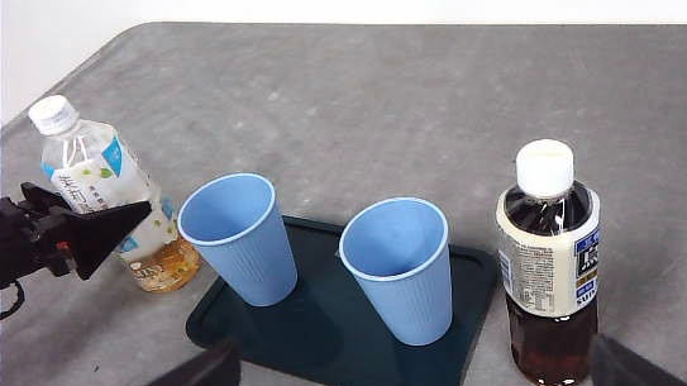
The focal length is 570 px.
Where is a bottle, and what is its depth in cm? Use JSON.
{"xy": [91, 166], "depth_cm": 44.8}
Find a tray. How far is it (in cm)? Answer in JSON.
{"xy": [324, 334], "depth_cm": 49.6}
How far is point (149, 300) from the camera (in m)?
0.561
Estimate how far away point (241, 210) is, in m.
0.514
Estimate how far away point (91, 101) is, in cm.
84.9
